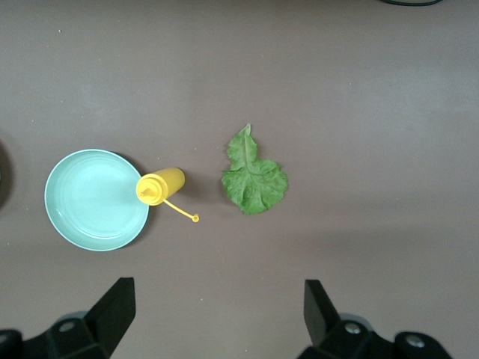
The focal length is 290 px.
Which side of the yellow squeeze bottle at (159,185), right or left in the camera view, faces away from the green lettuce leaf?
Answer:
Left
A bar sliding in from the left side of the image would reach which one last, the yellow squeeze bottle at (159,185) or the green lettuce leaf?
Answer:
The green lettuce leaf
